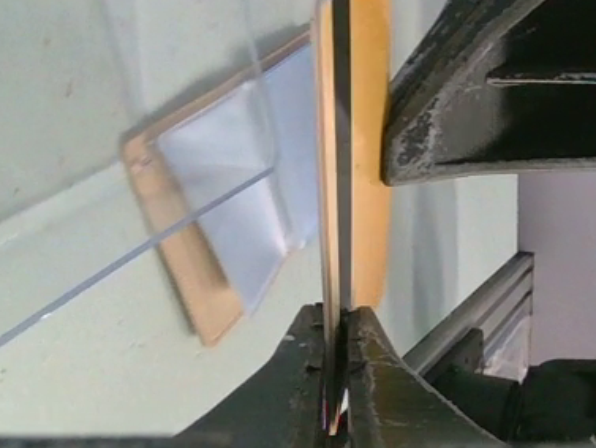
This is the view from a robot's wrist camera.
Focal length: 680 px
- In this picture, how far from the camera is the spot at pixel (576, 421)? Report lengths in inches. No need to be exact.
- Around 19 inches
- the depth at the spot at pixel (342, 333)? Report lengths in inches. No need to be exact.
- Around 5 inches
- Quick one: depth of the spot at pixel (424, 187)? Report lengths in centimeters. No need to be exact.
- Around 53 centimeters
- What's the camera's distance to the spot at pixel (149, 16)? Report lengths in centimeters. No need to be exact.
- Around 28 centimeters
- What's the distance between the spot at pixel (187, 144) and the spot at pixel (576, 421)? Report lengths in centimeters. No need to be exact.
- Around 36 centimeters
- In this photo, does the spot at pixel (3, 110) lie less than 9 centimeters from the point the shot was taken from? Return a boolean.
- False
